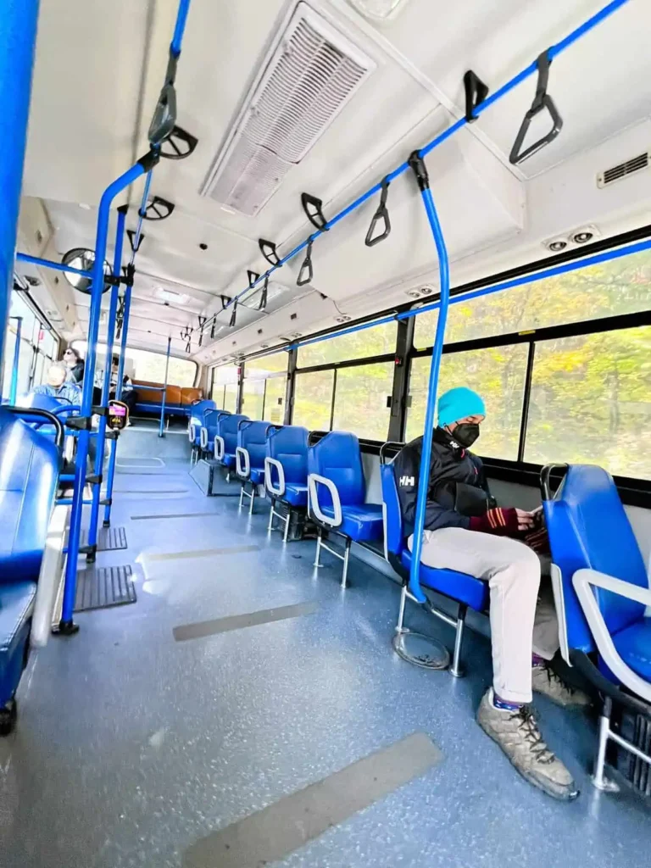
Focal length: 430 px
1. How long is the blue vertical pole at (x=91, y=382) in reality?
About 1.62 metres
2. For the white sweatpants and the blue passenger seat at (x=427, y=575), which is farther from the camera?
The blue passenger seat
3. what's the real distance the blue vertical pole at (x=91, y=382) to the white sweatpants at (x=506, y=601)
About 1.53 metres
